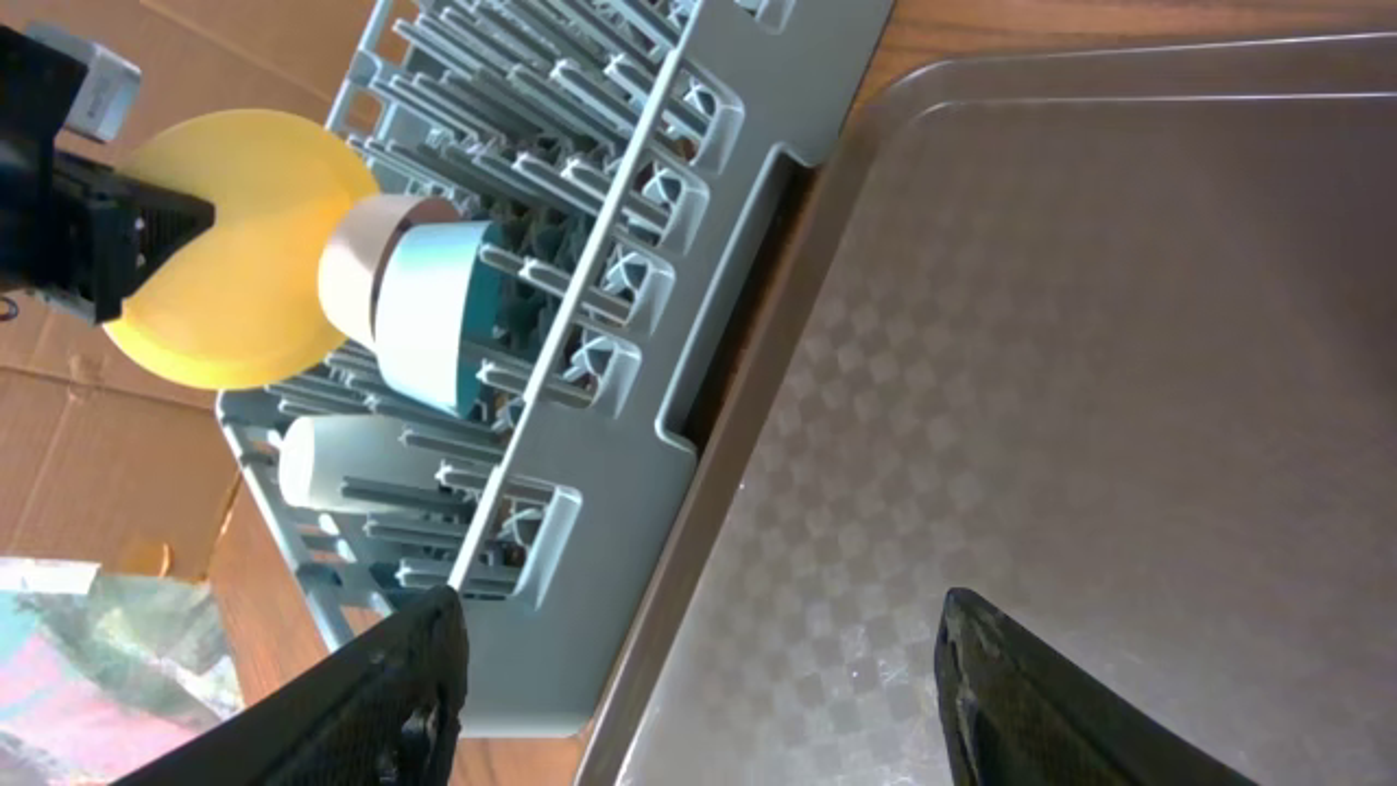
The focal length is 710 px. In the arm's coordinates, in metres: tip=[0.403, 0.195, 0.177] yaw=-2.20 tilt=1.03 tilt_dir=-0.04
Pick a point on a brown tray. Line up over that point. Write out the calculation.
Brown tray: at (1070, 426)
Spot straight below the gripper: (1085, 659)
Gap right in the picture: about 0.007 m (measured in the arm's xy plane; from this camera angle, the point appears left of the landing spot)
Gap up in the picture: about 0.075 m
Picture right, in the arm's axes = (cos(yaw), sin(yaw)) = (cos(-2.20), sin(-2.20)) = (-0.589, -0.808)
Picture up, in the arm's axes = (-sin(yaw), cos(yaw)) = (0.808, -0.589)
Move = gap right * picture right + gap up * picture up = 0.007 * (-0.589, -0.808) + 0.075 * (0.808, -0.589) = (0.056, -0.050) m
New position = tip + move = (0.403, 0.195) + (0.056, -0.050) = (0.459, 0.145) m
Distance to move = sqrt(0.056^2 + (-0.050)^2) = 0.075 m
Lined up to begin with (within 0.02 m)? 0.075 >= 0.02, so no
